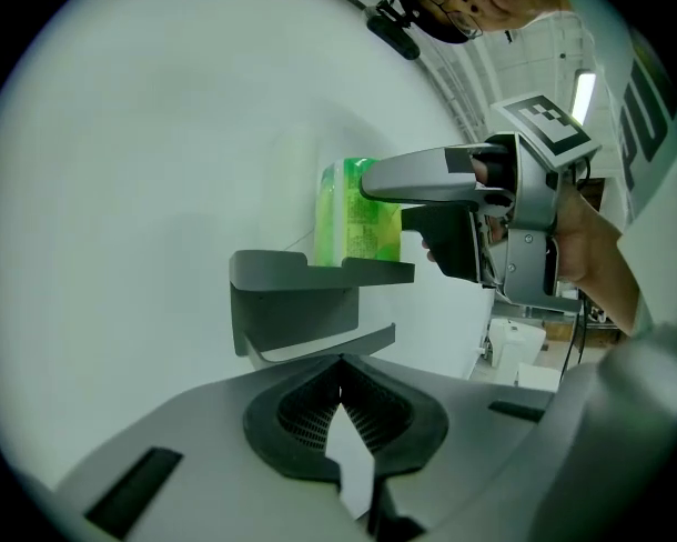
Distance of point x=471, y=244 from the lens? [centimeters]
13.7
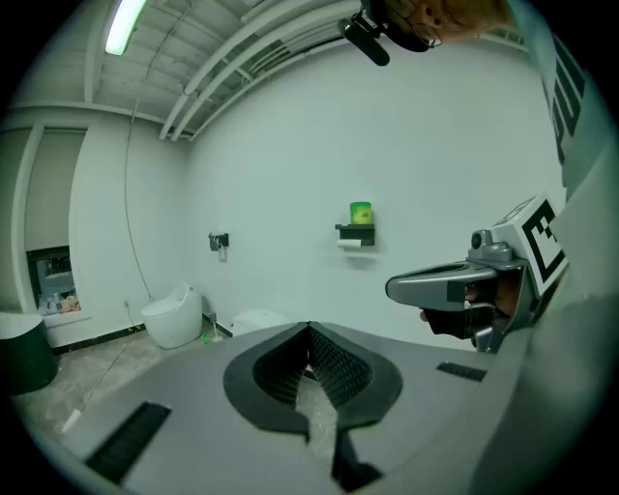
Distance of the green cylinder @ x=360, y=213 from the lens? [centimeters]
58.9
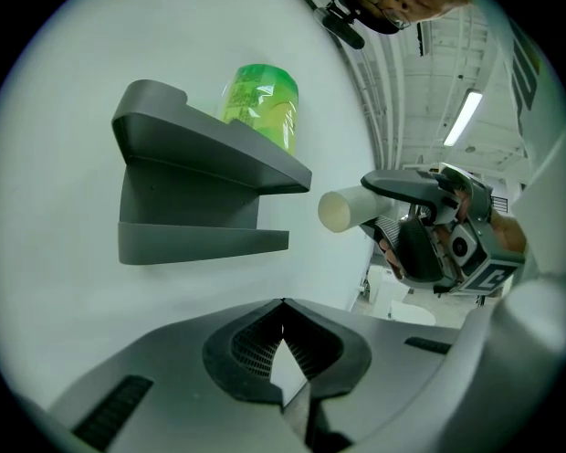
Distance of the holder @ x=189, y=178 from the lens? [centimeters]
13.0
